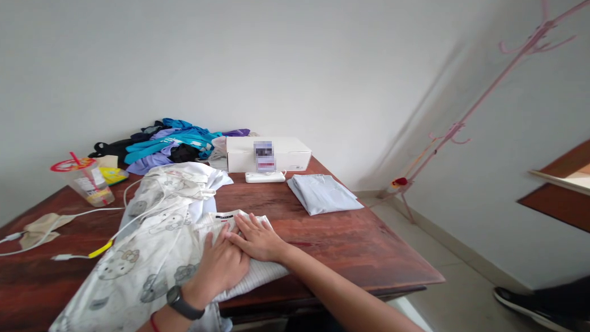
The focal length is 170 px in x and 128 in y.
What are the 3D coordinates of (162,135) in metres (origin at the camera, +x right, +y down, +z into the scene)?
(-0.607, -0.189, 0.695)

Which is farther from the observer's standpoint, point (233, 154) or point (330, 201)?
point (233, 154)

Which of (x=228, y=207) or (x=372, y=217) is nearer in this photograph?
(x=228, y=207)

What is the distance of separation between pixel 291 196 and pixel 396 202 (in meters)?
1.41

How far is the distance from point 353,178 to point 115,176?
1657mm

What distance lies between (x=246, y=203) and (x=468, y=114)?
1.41m

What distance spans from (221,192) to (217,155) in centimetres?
31.1

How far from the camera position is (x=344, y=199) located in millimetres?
589

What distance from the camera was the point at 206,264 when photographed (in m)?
0.29

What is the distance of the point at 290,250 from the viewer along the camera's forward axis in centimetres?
33.9

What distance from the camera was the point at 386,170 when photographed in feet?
5.64

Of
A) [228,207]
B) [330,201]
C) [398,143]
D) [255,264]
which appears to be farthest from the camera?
[398,143]

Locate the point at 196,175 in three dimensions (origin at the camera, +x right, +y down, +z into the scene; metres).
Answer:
(-0.339, 0.044, 0.546)

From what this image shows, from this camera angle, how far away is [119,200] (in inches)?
17.48

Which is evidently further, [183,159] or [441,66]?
[441,66]

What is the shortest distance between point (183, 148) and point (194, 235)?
50.4 centimetres

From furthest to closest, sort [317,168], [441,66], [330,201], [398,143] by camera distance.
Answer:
1. [398,143]
2. [441,66]
3. [317,168]
4. [330,201]

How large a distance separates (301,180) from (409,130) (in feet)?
3.92

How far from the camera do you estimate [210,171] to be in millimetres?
597

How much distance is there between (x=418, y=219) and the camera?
1.70m

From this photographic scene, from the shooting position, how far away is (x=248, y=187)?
61.0 cm

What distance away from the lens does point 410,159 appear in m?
1.68

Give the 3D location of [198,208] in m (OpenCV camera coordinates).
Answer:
(-0.275, 0.161, 0.452)
